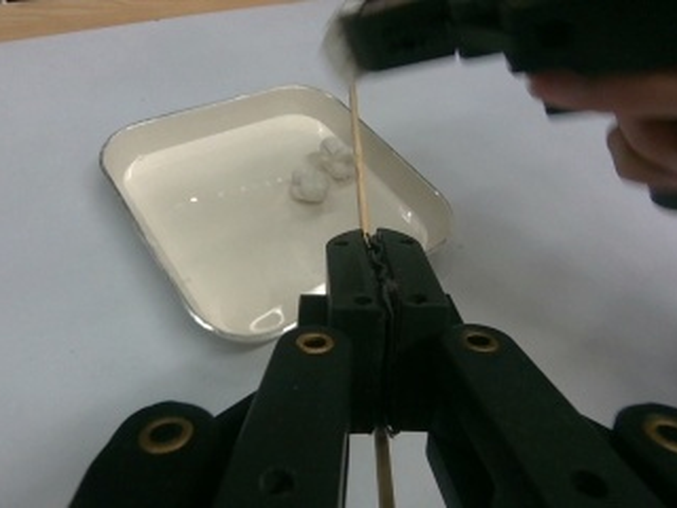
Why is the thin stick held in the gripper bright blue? The thin stick isn't blue; it is a light tan, wood-like colour.
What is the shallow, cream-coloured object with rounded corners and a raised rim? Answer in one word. Tray
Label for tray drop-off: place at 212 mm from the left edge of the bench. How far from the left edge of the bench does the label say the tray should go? 212 mm
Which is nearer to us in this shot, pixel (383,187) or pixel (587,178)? pixel (383,187)
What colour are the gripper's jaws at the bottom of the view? The gripper's jaws are black.
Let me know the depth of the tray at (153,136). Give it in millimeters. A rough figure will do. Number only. 258
